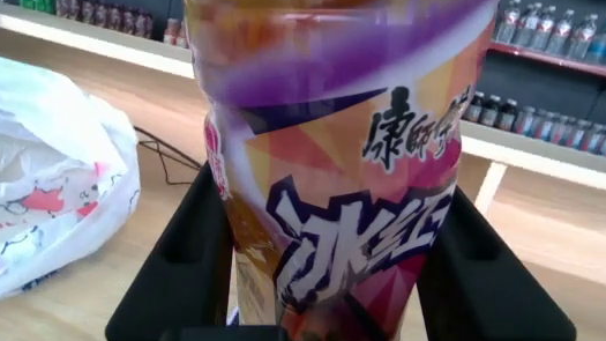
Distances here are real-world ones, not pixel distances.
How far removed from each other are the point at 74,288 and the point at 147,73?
392 millimetres

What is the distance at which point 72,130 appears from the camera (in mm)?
440

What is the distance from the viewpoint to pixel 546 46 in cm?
180.9

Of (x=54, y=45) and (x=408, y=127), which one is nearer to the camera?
(x=408, y=127)

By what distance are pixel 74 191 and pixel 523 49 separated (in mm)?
1951

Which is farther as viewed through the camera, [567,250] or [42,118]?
[567,250]

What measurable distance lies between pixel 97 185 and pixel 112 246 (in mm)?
104

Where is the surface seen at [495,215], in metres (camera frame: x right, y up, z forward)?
(0.287, -0.067, 0.569)

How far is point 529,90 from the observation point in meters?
1.882

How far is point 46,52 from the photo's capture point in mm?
635

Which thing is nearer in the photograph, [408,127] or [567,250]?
[408,127]

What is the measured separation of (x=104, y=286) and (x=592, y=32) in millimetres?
2211

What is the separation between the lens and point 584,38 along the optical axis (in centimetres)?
177.2

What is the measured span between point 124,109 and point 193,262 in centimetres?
65.5

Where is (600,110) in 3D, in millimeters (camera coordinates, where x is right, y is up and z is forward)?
(1457, 295, 1869)

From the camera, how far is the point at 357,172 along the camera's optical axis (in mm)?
70

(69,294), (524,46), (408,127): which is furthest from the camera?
(524,46)

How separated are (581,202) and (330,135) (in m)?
0.608

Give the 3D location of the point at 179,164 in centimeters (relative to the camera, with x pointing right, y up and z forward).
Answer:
(-20.3, 0.9, 61.4)

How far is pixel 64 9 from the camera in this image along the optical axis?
6.076 ft

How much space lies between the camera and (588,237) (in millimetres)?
552

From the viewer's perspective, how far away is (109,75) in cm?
63.3

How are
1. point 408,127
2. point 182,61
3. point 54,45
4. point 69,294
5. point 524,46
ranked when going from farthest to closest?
point 524,46
point 54,45
point 182,61
point 69,294
point 408,127
